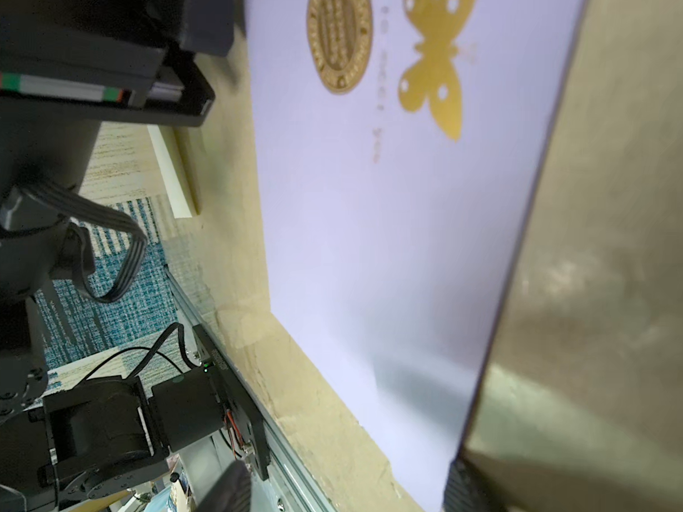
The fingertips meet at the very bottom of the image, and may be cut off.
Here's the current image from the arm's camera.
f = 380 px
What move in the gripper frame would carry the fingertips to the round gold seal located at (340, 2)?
0.1 in left, 4.0 in up and 1.5 in forward
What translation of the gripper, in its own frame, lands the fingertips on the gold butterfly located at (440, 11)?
0.6 in right, 3.8 in up and 0.5 in forward
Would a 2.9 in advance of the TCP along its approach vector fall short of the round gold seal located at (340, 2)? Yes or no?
No
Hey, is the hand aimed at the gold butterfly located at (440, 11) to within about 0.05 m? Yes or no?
No
